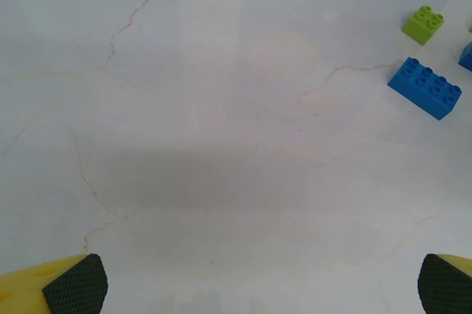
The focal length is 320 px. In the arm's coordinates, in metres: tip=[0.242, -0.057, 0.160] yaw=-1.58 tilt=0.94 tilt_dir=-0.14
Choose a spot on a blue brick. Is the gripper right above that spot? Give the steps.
Blue brick: pixel (415, 81)
Going straight down, the gripper lands at: (224, 298)
Error right in the image ≈ 0.178 m
Error up in the image ≈ 0.194 m
Image right, in the arm's axes = (cos(yaw), sin(yaw)) = (cos(-1.58), sin(-1.58)) = (-0.009, -1.000)
Image up, in the arm's axes = (-sin(yaw), cos(yaw)) = (1.000, -0.009)
Move = error right × image right + error up × image up = 0.178 × (-0.009, -1.000) + 0.194 × (1.000, -0.009) = (0.192, -0.180) m
Goal = tip + move = (0.242, -0.057) + (0.192, -0.180) = (0.434, -0.237) m
Distance to move = √(0.192² + (-0.180)²) = 0.263 m
Lined up (within 0.02 m)? 0.263 ≥ 0.02, so no
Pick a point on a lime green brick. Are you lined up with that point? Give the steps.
Lime green brick: pixel (424, 23)
Going straight down, the gripper lands at: (224, 298)
Error right in the image ≈ 0.209 m
Error up in the image ≈ 0.278 m
Image right, in the arm's axes = (cos(yaw), sin(yaw)) = (cos(-1.58), sin(-1.58)) = (-0.009, -1.000)
Image up, in the arm's axes = (-sin(yaw), cos(yaw)) = (1.000, -0.009)
Move = error right × image right + error up × image up = 0.209 × (-0.009, -1.000) + 0.278 × (1.000, -0.009) = (0.276, -0.212) m
Goal = tip + move = (0.242, -0.057) + (0.276, -0.212) = (0.518, -0.269) m
Distance to move = √(0.276² + (-0.212)²) = 0.348 m
Lined up (within 0.02 m)? 0.348 ≥ 0.02, so no
